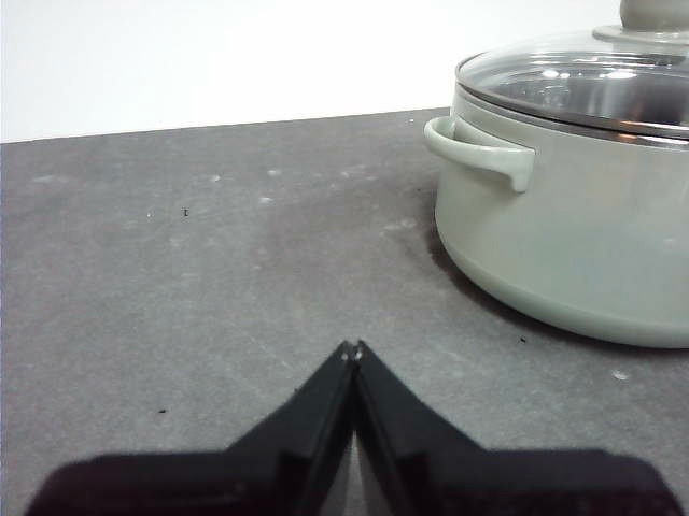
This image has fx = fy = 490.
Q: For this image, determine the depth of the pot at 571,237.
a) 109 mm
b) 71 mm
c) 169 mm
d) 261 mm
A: d
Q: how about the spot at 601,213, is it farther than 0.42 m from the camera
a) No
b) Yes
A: a
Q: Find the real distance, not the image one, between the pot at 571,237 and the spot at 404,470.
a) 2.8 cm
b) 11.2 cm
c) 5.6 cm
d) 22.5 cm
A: d
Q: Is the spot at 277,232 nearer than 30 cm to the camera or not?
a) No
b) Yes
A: a
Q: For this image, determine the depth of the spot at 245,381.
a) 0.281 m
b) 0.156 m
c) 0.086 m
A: a
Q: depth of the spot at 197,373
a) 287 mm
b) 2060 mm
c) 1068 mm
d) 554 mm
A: a
